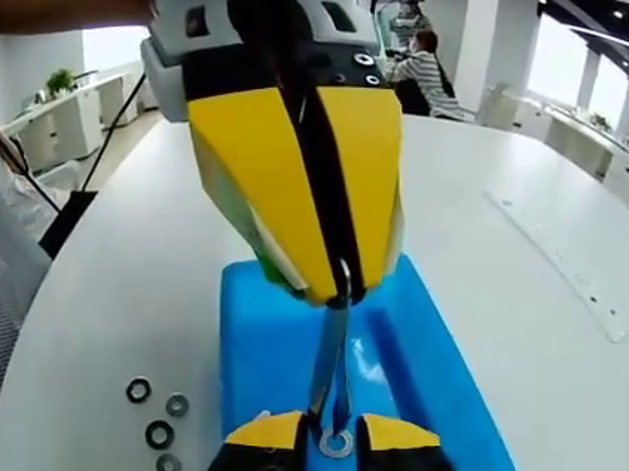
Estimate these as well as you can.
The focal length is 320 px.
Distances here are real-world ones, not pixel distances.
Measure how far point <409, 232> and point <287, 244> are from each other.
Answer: 29.1 cm
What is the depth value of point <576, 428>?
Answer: 13.8 cm
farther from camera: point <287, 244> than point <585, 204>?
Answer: no
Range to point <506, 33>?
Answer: 286.9 cm
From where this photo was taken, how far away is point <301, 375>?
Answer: 18.5 cm
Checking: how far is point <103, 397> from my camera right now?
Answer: 15.7 cm
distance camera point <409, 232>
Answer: 32.8 cm
